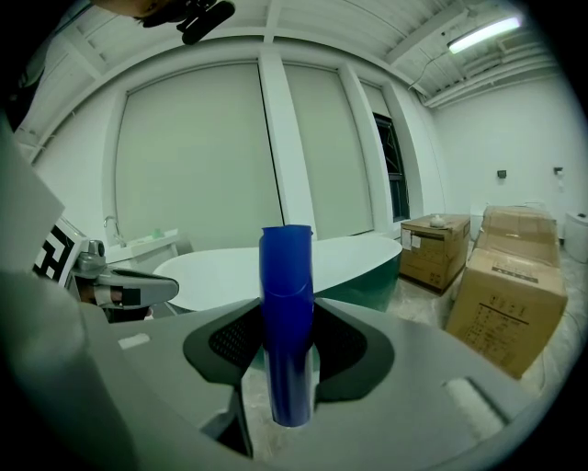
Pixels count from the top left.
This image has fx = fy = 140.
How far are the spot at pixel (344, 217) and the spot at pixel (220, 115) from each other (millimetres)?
Around 1475 millimetres
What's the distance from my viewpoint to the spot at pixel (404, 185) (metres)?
Around 1.548 metres
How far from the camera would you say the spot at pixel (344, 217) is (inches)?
Around 50.8 inches
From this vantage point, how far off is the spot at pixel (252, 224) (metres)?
Around 1.106 metres
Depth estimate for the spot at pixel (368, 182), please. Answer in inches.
Around 51.6 inches
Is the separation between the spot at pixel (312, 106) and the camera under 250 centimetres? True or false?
True
